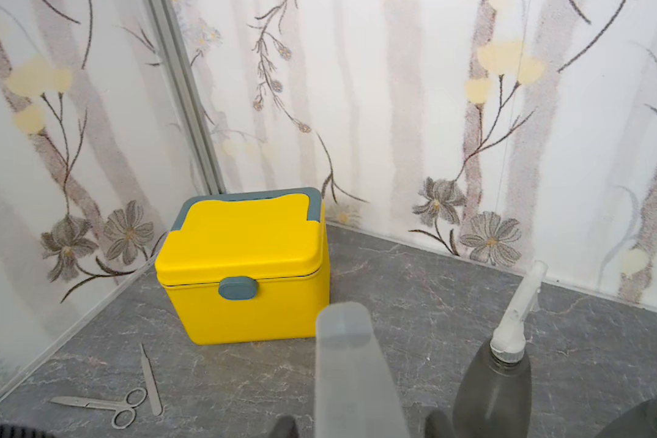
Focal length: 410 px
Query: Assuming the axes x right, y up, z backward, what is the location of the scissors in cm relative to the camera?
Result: (-30.6, -24.5, -54.9)
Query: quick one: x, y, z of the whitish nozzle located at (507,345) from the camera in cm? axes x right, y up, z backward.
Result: (14.2, -11.8, -38.6)
